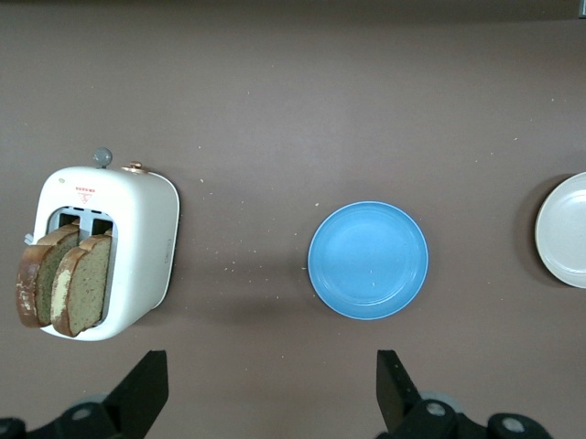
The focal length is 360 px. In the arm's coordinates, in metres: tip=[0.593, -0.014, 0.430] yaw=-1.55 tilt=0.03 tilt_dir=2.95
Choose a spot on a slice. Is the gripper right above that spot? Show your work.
Slice: pixel (41, 258)
Where the gripper would land: (291, 230)
Offset right in the picture ≈ -0.261 m
Offset up in the picture ≈ 0.005 m (measured parallel to the ground, though from here the point appears below the landing spot)
Picture right, in the arm's axes = (cos(yaw), sin(yaw)) = (cos(-1.55), sin(-1.55)) = (0.021, -1.000)
Picture up, in the arm's axes = (-sin(yaw), cos(yaw)) = (1.000, 0.021)
Move = offset right * picture right + offset up * picture up = -0.261 * (0.021, -1.000) + 0.005 * (1.000, 0.021) = (0.000, 0.261) m
Target = tip + move = (0.593, -0.014) + (0.000, 0.261) = (0.593, 0.247) m
Length of the move = sqrt(0.000^2 + 0.261^2) = 0.261 m
Lined up (within 0.02 m)? 0.261 >= 0.02, so no
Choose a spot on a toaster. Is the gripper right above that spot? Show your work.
Toaster: pixel (131, 201)
Where the gripper would land: (291, 230)
Offset right in the picture ≈ -0.194 m
Offset up in the picture ≈ 0.060 m
Picture right, in the arm's axes = (cos(yaw), sin(yaw)) = (cos(-1.55), sin(-1.55)) = (0.021, -1.000)
Picture up, in the arm's axes = (-sin(yaw), cos(yaw)) = (1.000, 0.021)
Move = offset right * picture right + offset up * picture up = -0.194 * (0.021, -1.000) + 0.060 * (1.000, 0.021) = (0.056, 0.195) m
Target = tip + move = (0.593, -0.014) + (0.056, 0.195) = (0.649, 0.181) m
Length of the move = sqrt(0.056^2 + 0.195^2) = 0.203 m
Lined up (within 0.02 m)? 0.203 >= 0.02, so no
